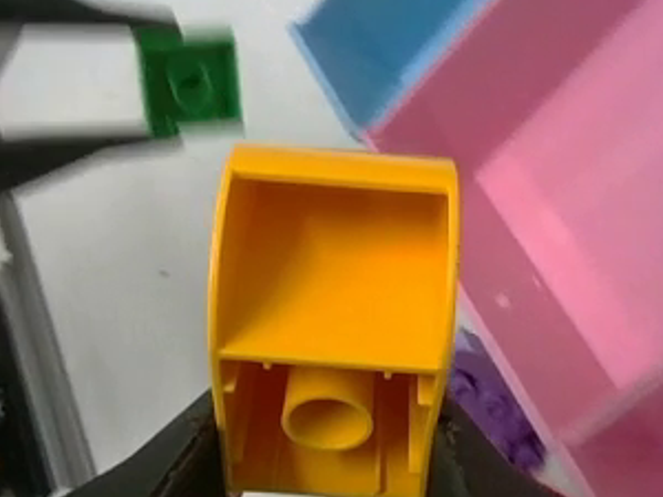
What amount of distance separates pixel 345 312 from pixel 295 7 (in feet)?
1.380

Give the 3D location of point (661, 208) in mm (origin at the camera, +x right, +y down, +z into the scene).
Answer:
(129, -15, 333)

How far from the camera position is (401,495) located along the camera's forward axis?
13.9 cm

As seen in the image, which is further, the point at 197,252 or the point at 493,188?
the point at 197,252

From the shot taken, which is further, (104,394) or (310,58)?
(104,394)

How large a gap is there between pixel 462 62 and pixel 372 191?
0.742 feet

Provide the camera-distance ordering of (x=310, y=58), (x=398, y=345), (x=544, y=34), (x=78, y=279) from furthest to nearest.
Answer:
(x=78, y=279) > (x=310, y=58) > (x=544, y=34) > (x=398, y=345)

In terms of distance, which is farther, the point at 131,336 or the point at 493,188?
the point at 131,336

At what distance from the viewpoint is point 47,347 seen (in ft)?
2.079

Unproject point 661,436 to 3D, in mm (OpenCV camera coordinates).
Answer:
(118, 67, 299)

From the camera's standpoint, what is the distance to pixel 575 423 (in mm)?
268

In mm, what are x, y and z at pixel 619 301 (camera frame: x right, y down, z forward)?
(114, 21, 338)

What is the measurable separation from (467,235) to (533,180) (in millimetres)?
55

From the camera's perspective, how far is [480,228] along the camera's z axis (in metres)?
0.359

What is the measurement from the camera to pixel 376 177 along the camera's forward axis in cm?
11.9

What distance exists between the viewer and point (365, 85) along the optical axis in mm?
399

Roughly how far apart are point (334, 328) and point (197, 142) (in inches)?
17.70

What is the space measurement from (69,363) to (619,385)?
0.409 m

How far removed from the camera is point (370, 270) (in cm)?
12.5

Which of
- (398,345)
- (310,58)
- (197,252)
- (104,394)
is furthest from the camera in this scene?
(104,394)

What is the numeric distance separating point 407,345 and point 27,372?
1.851 ft

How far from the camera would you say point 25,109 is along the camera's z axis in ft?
2.395

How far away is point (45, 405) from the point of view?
0.612 metres
